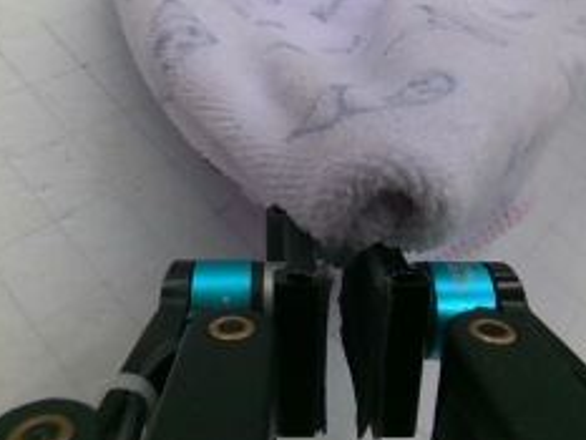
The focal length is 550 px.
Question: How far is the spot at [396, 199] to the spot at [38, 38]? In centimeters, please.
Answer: 14.7

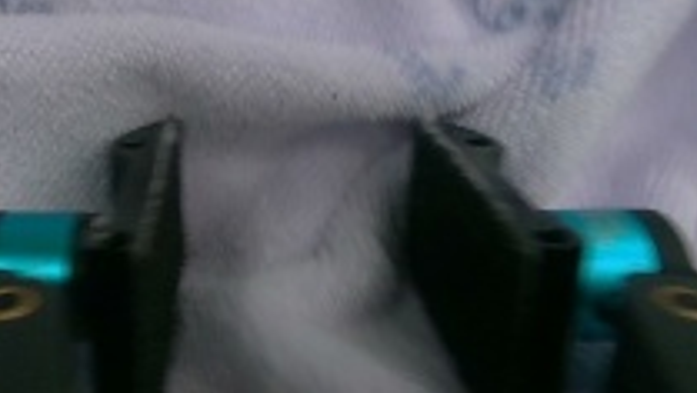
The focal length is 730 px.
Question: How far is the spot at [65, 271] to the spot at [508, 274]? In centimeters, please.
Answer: 4.5

